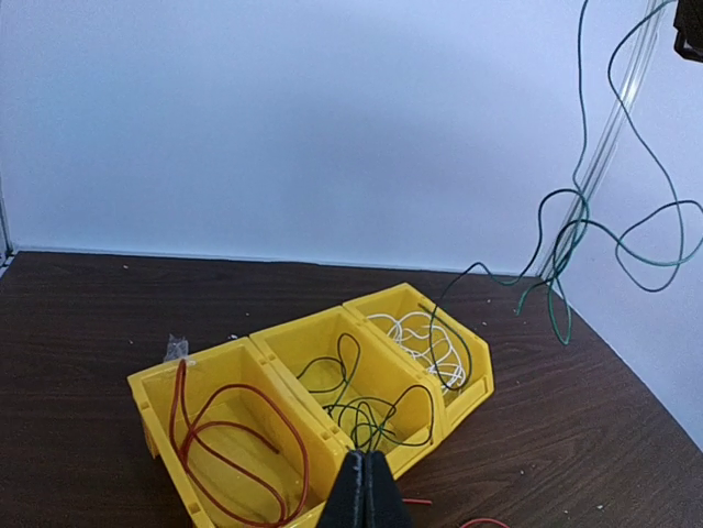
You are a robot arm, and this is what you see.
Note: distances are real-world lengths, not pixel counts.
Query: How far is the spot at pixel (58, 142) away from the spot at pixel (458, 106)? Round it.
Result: Around 64 centimetres.
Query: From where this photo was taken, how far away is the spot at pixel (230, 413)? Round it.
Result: Maybe 34 centimetres.
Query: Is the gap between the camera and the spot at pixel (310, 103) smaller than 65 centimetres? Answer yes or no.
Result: yes
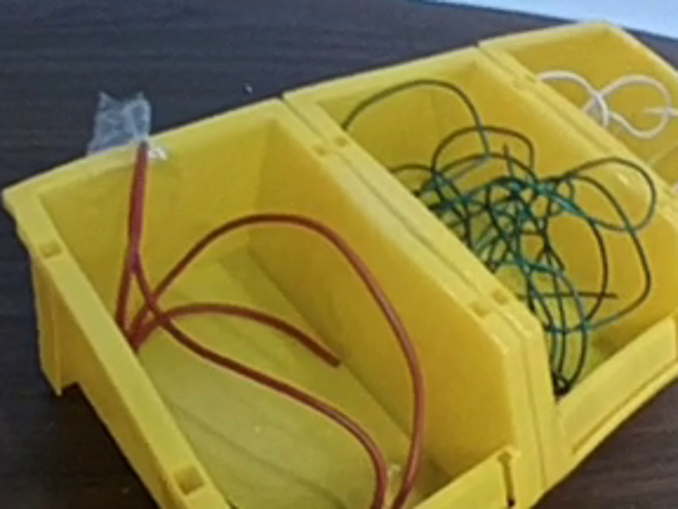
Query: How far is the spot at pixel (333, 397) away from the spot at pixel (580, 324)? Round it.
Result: Around 12 centimetres.
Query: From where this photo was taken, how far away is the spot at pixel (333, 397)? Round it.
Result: Maybe 31 centimetres.
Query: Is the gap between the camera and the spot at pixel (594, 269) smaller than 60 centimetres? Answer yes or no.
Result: yes
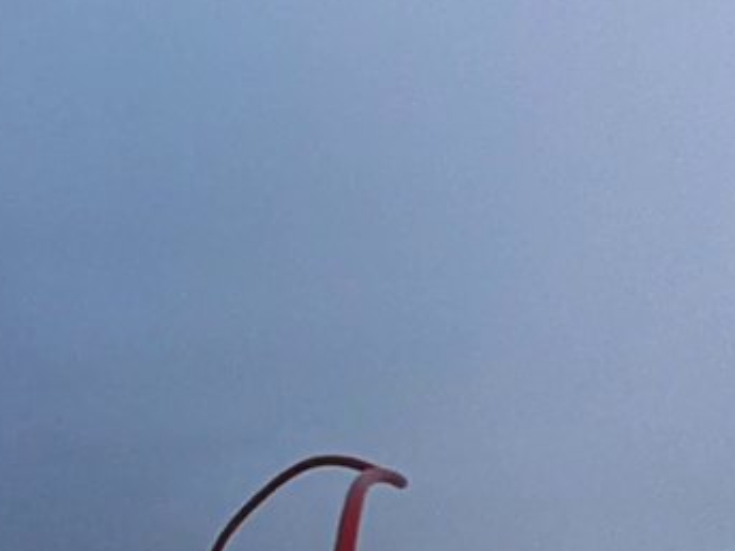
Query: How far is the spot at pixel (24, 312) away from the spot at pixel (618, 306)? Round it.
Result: Around 39 centimetres.
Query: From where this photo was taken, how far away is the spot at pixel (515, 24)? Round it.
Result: Maybe 41 centimetres.
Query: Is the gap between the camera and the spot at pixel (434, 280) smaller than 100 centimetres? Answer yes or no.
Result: yes
